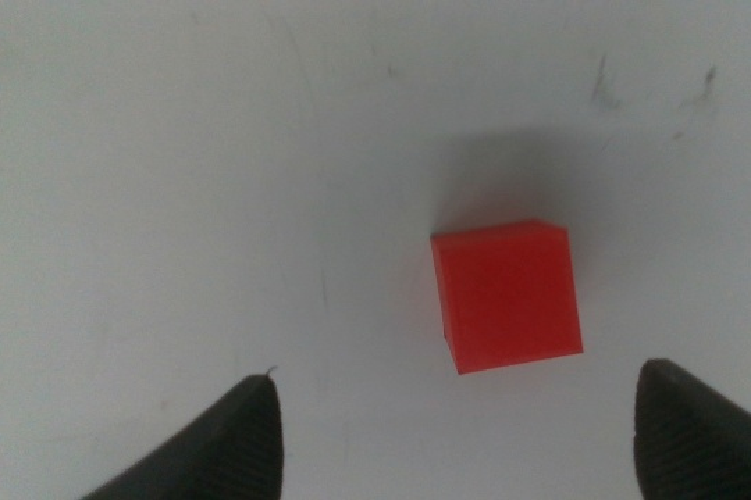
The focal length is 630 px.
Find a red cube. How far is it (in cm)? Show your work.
Pixel: (505, 295)
Endpoints: (441, 304), (574, 285)
Apparent span = sqrt((574 - 441)^2 + (304 - 285)^2) = 134 px
Physical span ≈ 5.0 cm
Depth = focal length * physical span / apparent span = 630 * 5.0 / 134 = 23.5 cm
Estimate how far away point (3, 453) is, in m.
0.269
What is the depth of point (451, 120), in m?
0.268
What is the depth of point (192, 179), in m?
0.261
